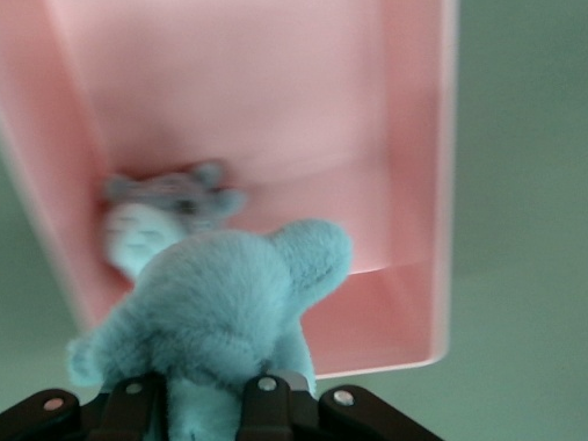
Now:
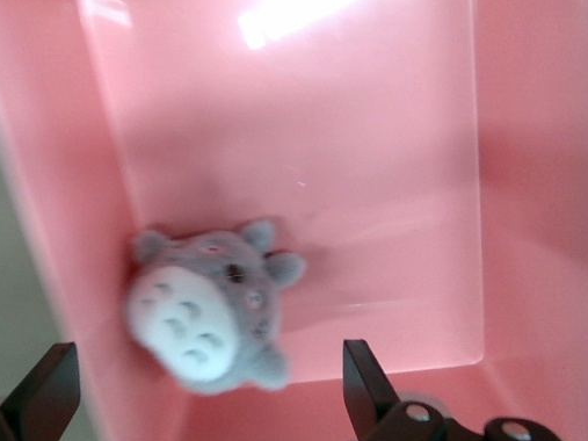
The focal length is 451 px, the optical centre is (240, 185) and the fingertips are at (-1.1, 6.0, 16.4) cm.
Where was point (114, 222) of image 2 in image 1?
[85, 167]
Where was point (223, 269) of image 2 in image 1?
[178, 204]
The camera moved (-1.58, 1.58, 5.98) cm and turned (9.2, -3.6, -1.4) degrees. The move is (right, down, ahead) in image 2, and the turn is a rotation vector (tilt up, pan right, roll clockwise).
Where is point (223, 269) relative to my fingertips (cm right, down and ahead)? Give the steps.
Same point in image 1: (178, 204)
Lens distortion: small
With the camera's turn undone = (178, 204) rotated by (-9.2, 3.6, 1.4) degrees = (204, 276)
Parallax in x = 204 − 223 = -19 px
Pixels from centre = 204 − 240 = -36 px
Depth = (focal length × move right − pixels from centre × move ahead) / parallax = (451 × (-1.58) − (-36) × 5.98) / (-19) = (-712.58 − (-215.28)) / (-19) = -497.3 / (-19) = 26.2 cm
Right of the camera = (x − centre x) × depth / focal length = (223 − 240) × 26.2 / 451 = -1.0 cm
Down from the camera = (y − centre y) × depth / focal length = (269 − 185) × 26.2 / 451 = 4.9 cm
From the fingertips = (right, down, depth) − fingertips = (-1.0, 4.9, 26.2) − (-1.1, 6.0, 16.4) = (0.1, -1.1, 9.8) cm
If I closed now, would that point be between the fingertips? no
